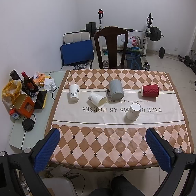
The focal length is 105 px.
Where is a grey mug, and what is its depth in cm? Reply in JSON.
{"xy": [116, 89], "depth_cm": 60.4}
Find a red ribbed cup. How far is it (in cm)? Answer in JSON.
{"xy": [150, 90], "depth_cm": 60.9}
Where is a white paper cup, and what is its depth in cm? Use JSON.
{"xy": [74, 94], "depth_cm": 62.4}
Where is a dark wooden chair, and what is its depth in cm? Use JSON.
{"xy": [111, 47], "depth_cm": 118.9}
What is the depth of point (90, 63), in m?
1.43
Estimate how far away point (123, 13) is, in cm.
168.4
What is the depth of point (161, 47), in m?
2.17
